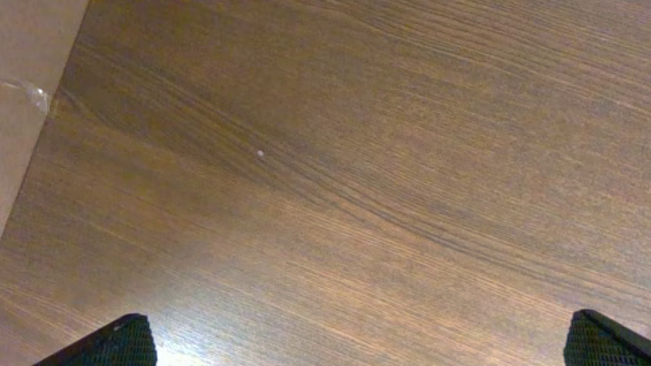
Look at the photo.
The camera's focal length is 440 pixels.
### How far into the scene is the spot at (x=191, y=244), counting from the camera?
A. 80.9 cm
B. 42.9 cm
B.

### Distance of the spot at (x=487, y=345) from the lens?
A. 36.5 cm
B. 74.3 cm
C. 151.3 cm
A.

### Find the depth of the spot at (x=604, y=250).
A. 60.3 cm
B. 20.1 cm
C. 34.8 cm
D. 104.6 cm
C.

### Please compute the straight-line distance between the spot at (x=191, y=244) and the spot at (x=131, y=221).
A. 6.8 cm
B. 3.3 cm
A.

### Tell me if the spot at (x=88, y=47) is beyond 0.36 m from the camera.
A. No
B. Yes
B.

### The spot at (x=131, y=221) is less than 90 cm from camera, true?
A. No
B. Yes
B.

